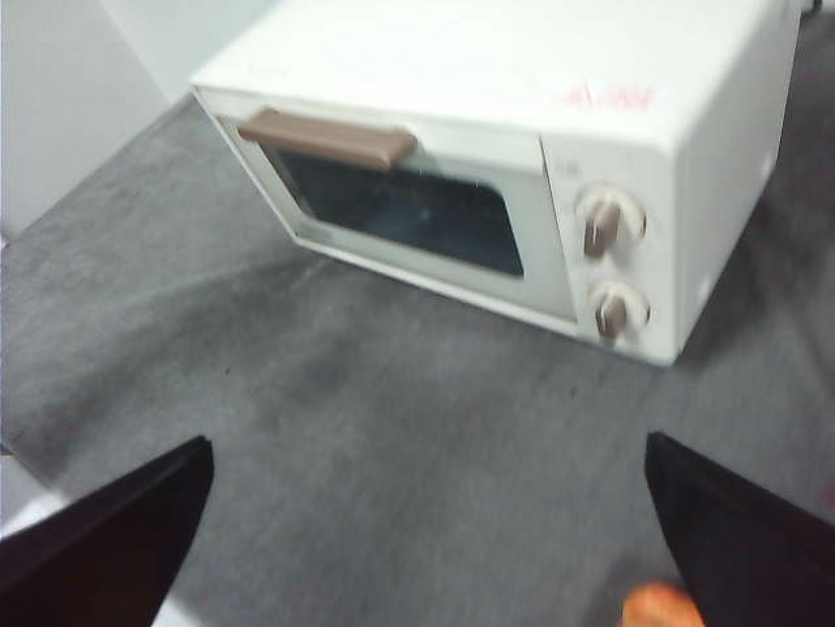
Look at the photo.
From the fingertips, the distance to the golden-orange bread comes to 24 centimeters.
